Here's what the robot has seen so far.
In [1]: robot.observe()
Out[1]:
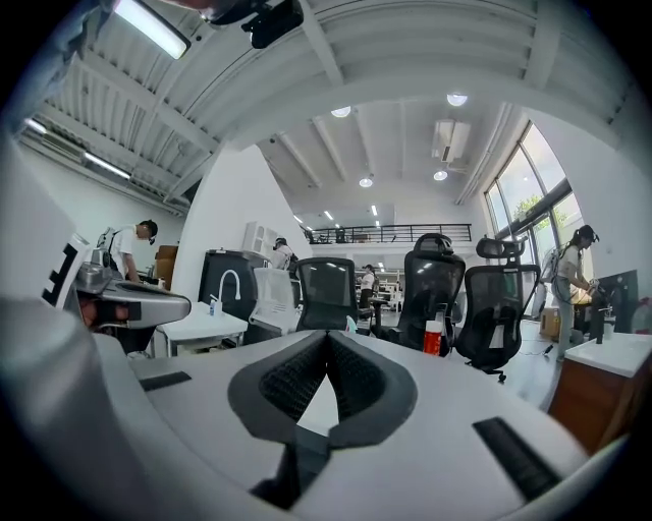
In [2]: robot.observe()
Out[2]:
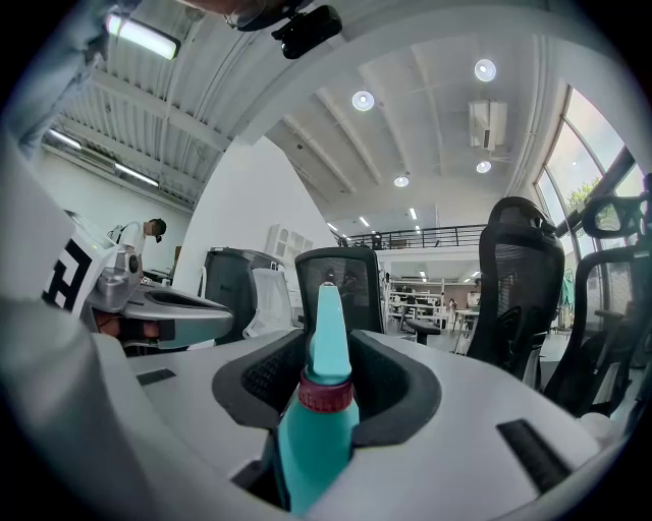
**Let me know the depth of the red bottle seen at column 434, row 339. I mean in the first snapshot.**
The red bottle seen at column 434, row 339 sits about 0.44 m away.

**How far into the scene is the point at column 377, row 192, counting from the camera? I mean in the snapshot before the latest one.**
I'd estimate 5.87 m.

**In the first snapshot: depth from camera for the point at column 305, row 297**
I'd say 1.22 m.

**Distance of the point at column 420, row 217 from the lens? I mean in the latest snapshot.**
That's 5.00 m.

